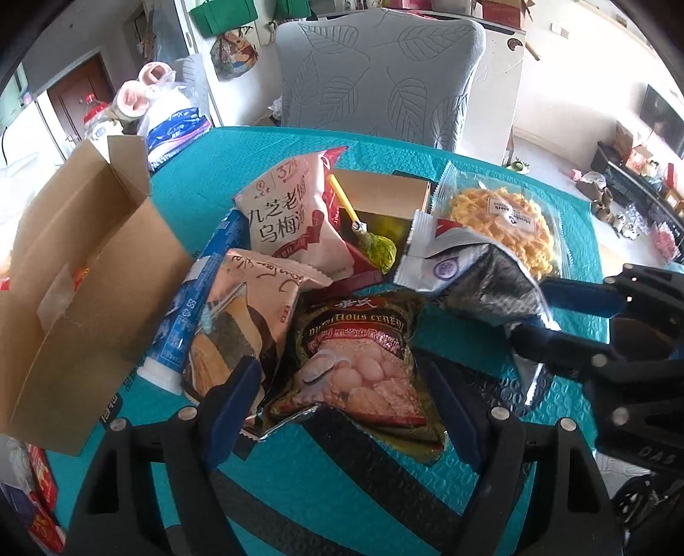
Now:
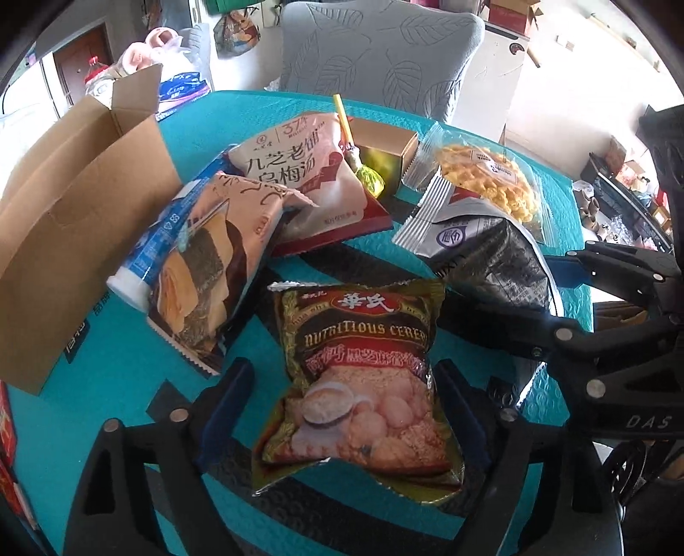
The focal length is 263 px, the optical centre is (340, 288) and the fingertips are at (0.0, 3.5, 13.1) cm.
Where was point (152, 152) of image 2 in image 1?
[154, 239]
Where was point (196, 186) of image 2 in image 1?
[207, 265]
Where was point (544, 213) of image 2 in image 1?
[564, 261]
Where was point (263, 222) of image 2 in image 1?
[286, 311]
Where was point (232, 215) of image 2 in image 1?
[253, 300]
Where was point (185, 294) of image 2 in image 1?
[220, 375]
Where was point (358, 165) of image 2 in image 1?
[368, 238]
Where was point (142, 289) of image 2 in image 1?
[175, 379]
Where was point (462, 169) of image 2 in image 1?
[479, 226]
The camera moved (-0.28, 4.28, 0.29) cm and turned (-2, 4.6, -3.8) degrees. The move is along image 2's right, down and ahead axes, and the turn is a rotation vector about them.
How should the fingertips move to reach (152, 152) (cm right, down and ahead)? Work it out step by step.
Match in image 1: (154, 239)
Lens distortion: too large to triangulate
Depth ≈ 12.1 cm
Right of the camera ≈ -12.3 cm
Down from the camera ≈ -8.9 cm
From the fingertips = (right, down, depth) - fingertips = (-12.3, -8.9, 12.1) - (0.0, 3.5, 13.1) = (-12.3, -12.4, -1.0) cm
Would the fingertips close on that exact spot? no
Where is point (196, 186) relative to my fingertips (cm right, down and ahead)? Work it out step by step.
Match in image 1: (207, 265)
Lens distortion: too large to triangulate
Depth ≈ 15.1 cm
Right of the camera ≈ -9.9 cm
Down from the camera ≈ -7.0 cm
From the fingertips = (right, down, depth) - fingertips = (-9.9, -7.0, 15.1) - (0.0, 3.5, 13.1) = (-9.9, -10.5, 2.0) cm
Would the fingertips close on that exact spot? no
